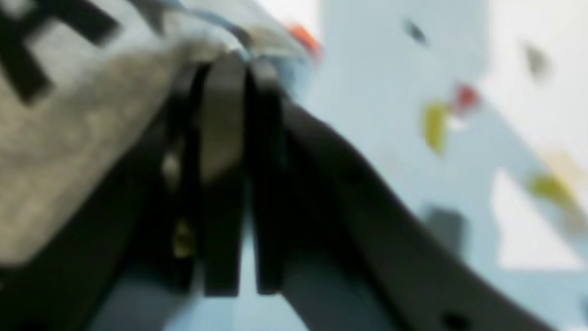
1. How far away does the spot at (462,161) sit from the point where this was shot? I need it in millimeters. Roughly is fine. Don't use digits.
one hundred forty-two millimetres
2. If I drew a straight line from the spot at (433,281) to the spot at (353,54), how long would it be? I need it in millimeters. Roughly is fine. Don't use digits.
eighty-five millimetres
3. Distance of the spot at (75,277) from camera < 100 millimetres?
yep
4. depth of the spot at (574,168)
I need it in millimeters. Roughly is fine. Don't use digits.
one hundred forty-four millimetres
